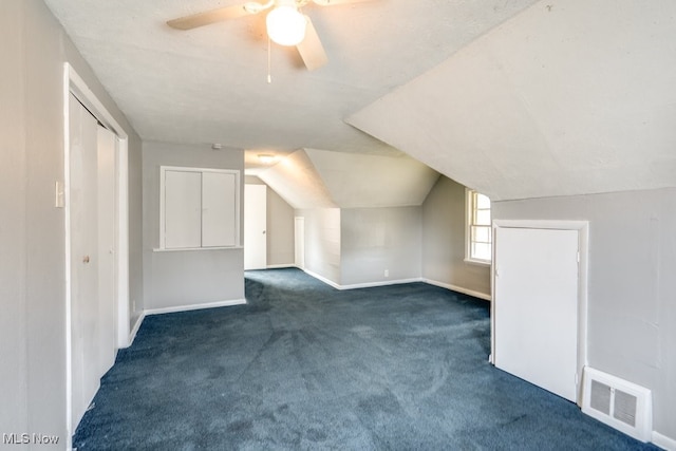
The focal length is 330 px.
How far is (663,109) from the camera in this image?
156cm

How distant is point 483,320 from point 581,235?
7.05 ft

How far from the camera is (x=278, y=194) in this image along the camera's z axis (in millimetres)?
8258

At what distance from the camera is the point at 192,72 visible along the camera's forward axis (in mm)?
2285

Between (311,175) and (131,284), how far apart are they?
3033mm

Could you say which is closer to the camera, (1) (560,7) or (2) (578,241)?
(1) (560,7)

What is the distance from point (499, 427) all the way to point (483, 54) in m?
2.28

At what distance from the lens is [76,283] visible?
1969mm

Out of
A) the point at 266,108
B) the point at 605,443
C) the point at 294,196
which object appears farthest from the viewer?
the point at 294,196

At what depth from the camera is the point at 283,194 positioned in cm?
787

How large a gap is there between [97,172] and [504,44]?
296cm

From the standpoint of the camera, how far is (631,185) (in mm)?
1993

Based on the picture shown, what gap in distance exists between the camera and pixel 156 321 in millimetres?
4027

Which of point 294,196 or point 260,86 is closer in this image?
point 260,86

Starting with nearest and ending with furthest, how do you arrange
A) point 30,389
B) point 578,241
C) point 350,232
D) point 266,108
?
point 30,389 → point 578,241 → point 266,108 → point 350,232

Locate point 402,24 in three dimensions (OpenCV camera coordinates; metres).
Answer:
(0.34, -1.06, 1.72)

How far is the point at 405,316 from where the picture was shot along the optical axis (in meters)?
4.31

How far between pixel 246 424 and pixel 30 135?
1.93 meters

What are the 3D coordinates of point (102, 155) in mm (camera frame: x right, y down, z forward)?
(-2035, -604, 2816)

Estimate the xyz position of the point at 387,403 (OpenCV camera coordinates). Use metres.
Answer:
(0.35, 1.26, 2.30)

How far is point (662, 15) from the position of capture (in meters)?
1.29

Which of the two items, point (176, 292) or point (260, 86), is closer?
point (260, 86)

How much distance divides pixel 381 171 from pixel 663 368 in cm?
407
